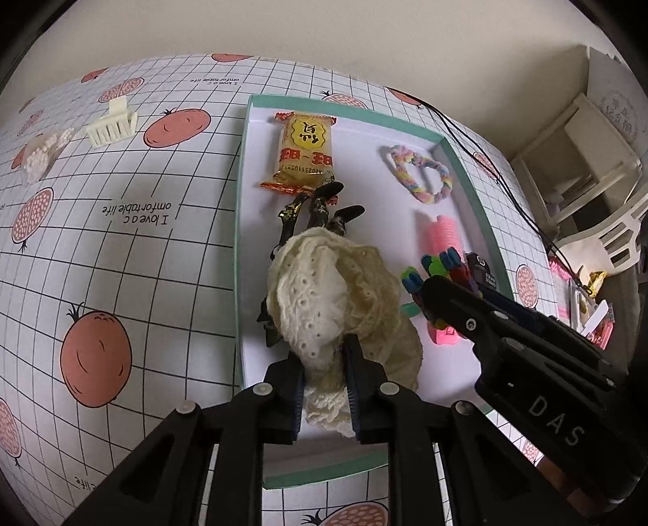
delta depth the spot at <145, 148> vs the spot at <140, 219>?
24mm
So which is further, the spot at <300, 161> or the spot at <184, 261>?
The spot at <300, 161>
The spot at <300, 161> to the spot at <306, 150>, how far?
14mm
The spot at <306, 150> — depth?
176mm
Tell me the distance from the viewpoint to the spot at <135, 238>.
140mm
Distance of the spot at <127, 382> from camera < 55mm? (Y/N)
N
